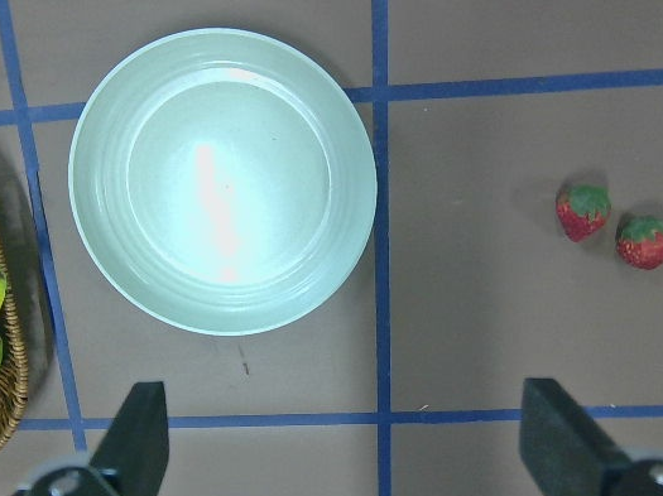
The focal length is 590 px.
To reach the strawberry near 645,242, which way would the plate near 224,179 need to slide across the image, right or left?
right
Up or down: which image direction moves the gripper toward the plate near 224,179?
up
moving the gripper 580mm forward: do the fingertips end up past the plate near 224,179?
yep
